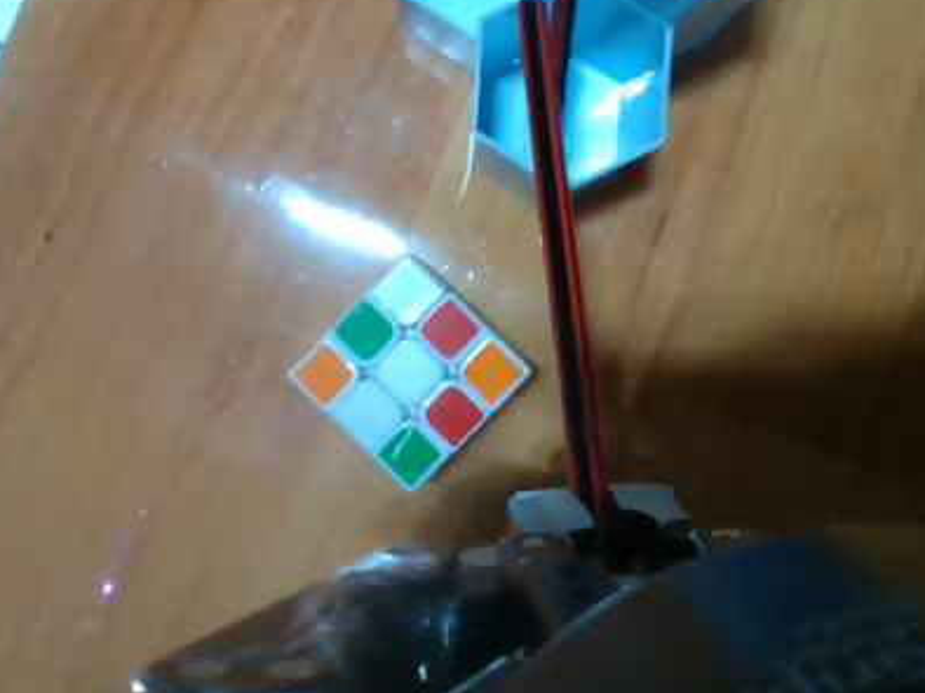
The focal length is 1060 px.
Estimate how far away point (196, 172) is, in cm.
39.2
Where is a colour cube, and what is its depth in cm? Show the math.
Position in the image: (409, 372)
Opposite edges: (350, 434), (473, 311)
Size in pixels = sqrt((473 - 350)^2 + (434 - 311)^2) = 174 px
True size: about 5.4 cm
Distance from the camera = focal length * true size / size in pixels = 1060 * 5.4 / 174 = 32.9 cm
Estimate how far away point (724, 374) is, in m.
0.383
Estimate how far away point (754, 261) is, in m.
0.383
